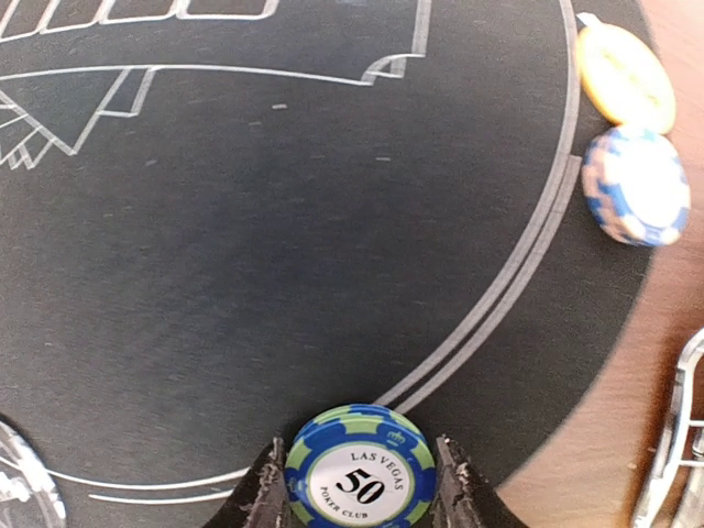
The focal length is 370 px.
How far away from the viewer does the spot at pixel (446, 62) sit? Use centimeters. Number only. 10.3
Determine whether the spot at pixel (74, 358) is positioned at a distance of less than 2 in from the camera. No.
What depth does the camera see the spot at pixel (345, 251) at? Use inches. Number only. 3.9
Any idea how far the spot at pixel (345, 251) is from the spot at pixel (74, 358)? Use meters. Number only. 0.093
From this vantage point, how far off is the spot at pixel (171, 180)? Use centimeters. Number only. 9.7
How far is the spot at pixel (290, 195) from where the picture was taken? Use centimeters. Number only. 9.9
